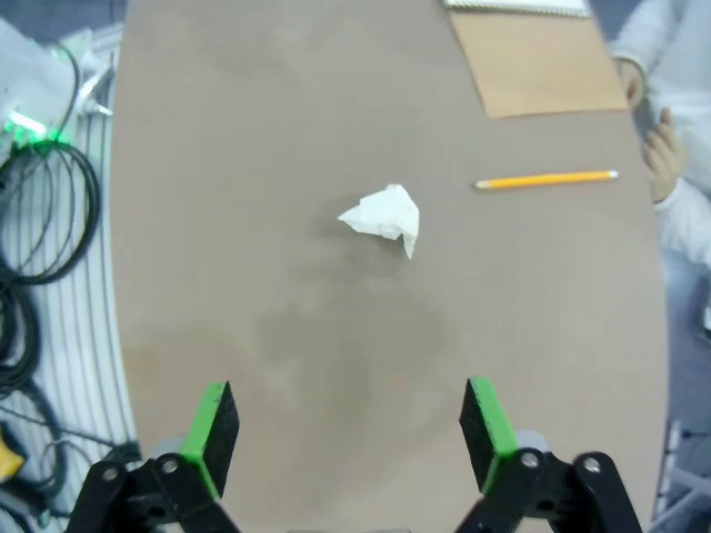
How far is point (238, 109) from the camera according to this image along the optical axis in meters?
0.36

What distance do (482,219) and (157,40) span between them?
1.308ft

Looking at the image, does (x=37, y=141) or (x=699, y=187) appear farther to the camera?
(x=37, y=141)

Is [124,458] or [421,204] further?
[124,458]

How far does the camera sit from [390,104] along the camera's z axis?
0.36m

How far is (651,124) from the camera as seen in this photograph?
1.361 feet

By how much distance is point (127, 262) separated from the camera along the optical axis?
0.35 meters

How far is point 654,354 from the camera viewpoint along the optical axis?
14.59 inches

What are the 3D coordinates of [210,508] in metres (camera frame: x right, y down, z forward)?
(-0.034, 0.054, 0.079)

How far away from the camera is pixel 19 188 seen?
0.47 meters

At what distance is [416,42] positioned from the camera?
1.213ft

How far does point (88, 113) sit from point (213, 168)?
33.3 cm

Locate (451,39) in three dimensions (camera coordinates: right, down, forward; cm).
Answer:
(10.3, -25.3, 37.2)

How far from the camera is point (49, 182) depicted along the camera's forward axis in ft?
1.57

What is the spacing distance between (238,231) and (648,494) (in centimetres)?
58.4

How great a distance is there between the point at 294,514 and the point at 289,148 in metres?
0.35

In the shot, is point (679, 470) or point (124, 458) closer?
point (124, 458)

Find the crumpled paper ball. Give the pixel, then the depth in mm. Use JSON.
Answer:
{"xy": [386, 217], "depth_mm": 319}
